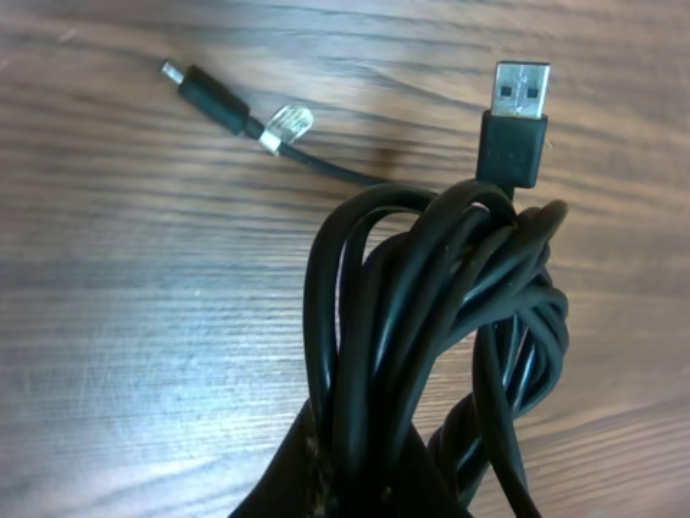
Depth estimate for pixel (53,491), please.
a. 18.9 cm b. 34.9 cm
a
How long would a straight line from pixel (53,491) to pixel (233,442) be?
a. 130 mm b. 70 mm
b
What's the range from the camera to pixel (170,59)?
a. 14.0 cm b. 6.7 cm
a
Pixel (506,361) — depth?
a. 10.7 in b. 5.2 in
b
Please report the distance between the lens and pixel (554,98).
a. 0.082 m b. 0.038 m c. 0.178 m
c
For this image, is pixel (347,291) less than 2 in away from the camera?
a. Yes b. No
b
